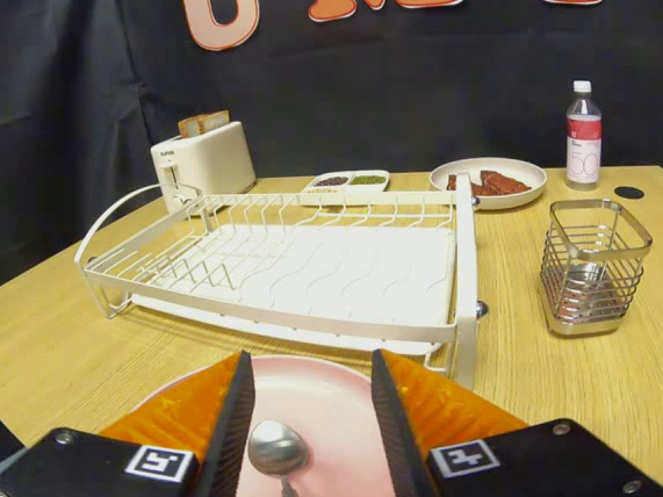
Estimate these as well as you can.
Could you tell me how far apart the spot at [43, 71] and the spot at [330, 160] really are? -> 85.4cm
the camera and the spot at [43, 71] less than 31cm apart? Answer yes or no. -> no
How far would I have to move to get from the spot at [562, 14] to the spot at [549, 113] in a straight line? -> 22.7cm
I'm checking: the spot at [549, 113] further than 30cm from the camera? Answer yes or no. -> yes
Find the real distance, not the image one, between the spot at [218, 199] and the spot at [209, 232]. -> 6.2cm
What is the depth value of the spot at [209, 232]? -> 52.5cm
